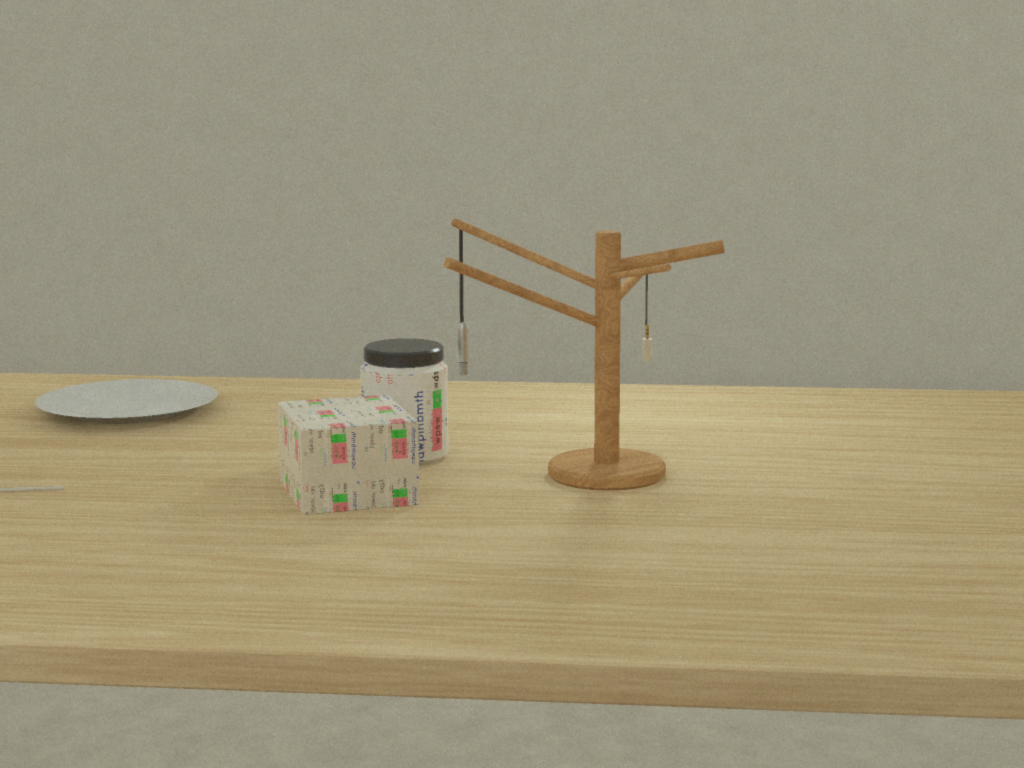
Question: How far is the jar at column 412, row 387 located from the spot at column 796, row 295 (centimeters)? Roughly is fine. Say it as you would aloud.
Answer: Three hundred sixty-eight centimetres.

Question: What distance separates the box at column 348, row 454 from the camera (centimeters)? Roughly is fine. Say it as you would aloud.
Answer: One hundred fifty-three centimetres.

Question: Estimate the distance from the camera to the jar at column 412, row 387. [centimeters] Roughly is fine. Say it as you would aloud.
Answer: One hundred sixty-seven centimetres.

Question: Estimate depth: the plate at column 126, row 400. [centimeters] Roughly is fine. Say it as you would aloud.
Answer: One hundred ninety-six centimetres.

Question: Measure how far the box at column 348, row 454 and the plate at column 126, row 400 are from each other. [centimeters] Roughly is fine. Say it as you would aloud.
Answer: Fifty-one centimetres.

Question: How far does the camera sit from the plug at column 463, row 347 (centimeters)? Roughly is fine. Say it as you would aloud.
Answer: One hundred seventy-two centimetres.

